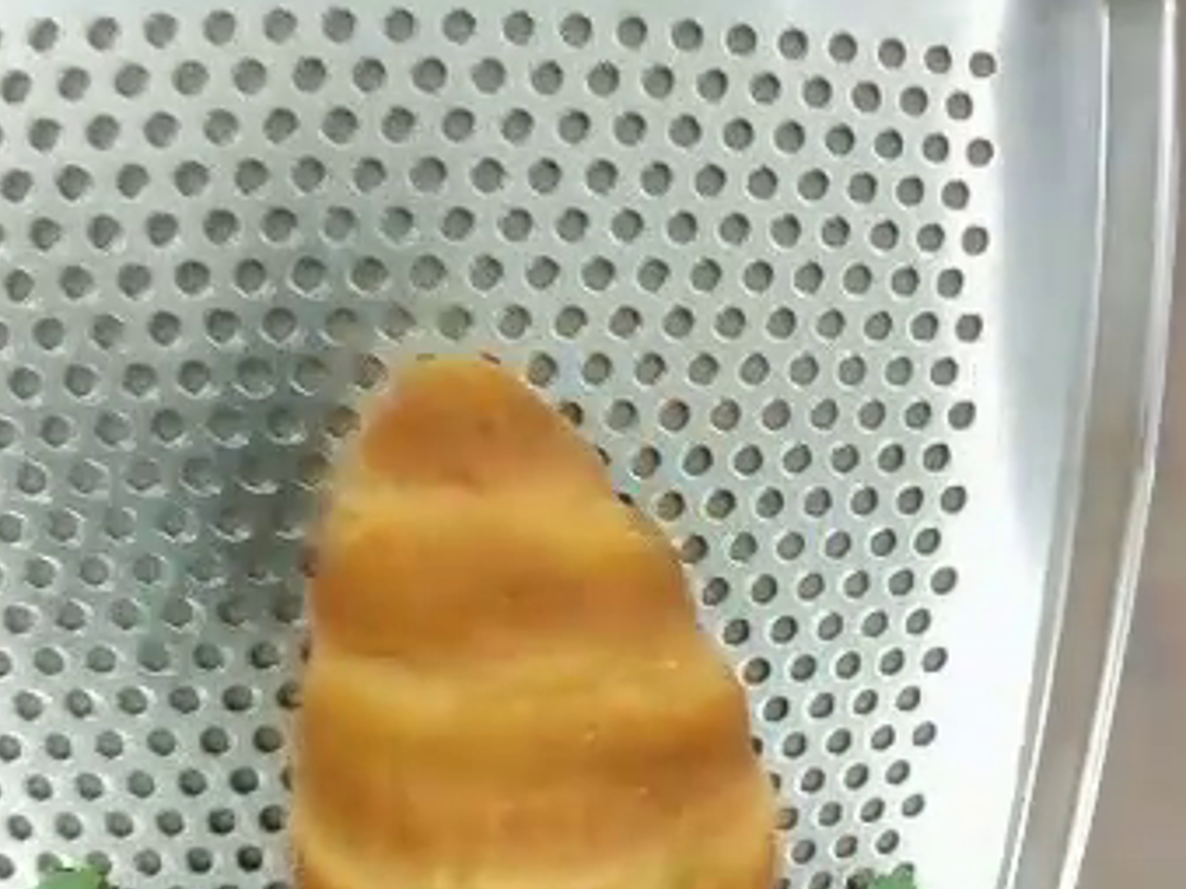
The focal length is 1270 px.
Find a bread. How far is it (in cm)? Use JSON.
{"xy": [530, 785], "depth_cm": 14.9}
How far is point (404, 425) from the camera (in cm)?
15.6
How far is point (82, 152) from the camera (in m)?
0.162
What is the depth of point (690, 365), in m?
0.185
